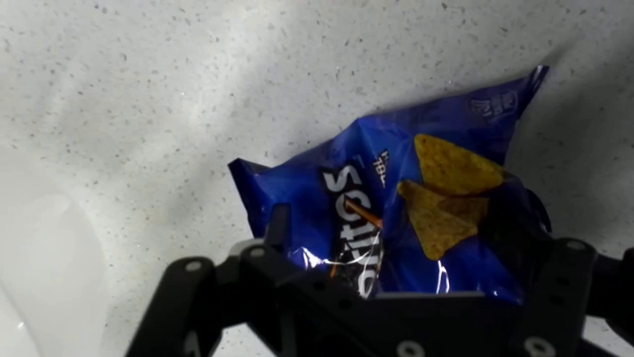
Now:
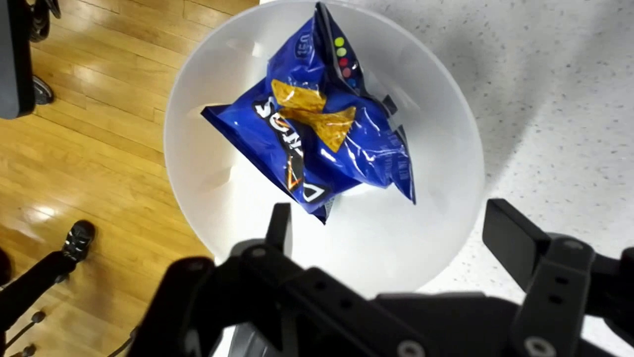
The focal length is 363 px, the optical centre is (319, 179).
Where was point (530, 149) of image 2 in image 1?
hidden
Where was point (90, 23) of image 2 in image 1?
out of view
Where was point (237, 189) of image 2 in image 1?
out of view
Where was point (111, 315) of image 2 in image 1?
out of view
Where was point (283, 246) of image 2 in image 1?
on the gripper
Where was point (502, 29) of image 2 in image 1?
[188, 169]
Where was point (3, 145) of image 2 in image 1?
out of view
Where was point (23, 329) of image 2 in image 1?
out of view
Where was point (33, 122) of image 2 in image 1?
out of view
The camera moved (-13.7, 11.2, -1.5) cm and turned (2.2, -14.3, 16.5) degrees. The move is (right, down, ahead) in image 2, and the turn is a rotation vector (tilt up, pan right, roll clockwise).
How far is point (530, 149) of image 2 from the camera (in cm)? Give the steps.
Same point in image 1: hidden, so can't triangulate
Depth ≈ 25.7 cm
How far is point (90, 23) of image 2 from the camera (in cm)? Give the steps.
Same point in image 1: out of view, so can't triangulate
Depth ≈ 146.1 cm
